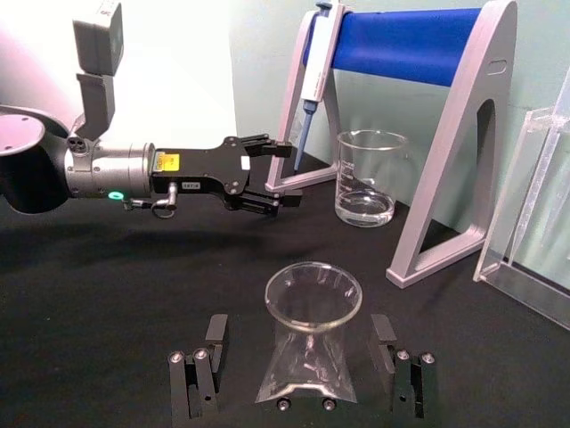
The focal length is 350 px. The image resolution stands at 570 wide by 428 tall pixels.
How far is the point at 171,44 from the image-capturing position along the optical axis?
0.946 metres

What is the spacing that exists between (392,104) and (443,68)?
8.32 inches

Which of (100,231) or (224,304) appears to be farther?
(100,231)

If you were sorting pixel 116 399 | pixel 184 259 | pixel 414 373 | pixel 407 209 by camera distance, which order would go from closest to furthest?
1. pixel 414 373
2. pixel 116 399
3. pixel 184 259
4. pixel 407 209

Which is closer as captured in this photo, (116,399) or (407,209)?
(116,399)

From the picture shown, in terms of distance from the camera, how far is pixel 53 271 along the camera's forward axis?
1.362ft

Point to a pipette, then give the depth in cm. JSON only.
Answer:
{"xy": [312, 62], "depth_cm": 46.4}

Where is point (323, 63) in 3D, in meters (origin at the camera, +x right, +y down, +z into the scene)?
(0.054, -0.197, 0.458)

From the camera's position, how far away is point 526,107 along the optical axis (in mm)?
377

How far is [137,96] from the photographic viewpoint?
0.969m

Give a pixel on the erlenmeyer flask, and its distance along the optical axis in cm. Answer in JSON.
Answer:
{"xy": [312, 308], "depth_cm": 19.0}

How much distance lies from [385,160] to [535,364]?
264 mm

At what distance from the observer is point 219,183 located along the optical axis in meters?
0.348

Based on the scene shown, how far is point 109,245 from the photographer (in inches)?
18.17

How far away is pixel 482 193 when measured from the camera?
414 millimetres

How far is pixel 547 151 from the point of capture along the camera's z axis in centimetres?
31.8

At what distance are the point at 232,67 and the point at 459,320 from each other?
944mm

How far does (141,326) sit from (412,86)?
1.537ft

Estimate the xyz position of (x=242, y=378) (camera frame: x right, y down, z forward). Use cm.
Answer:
(-3.3, 13.5, 28.6)
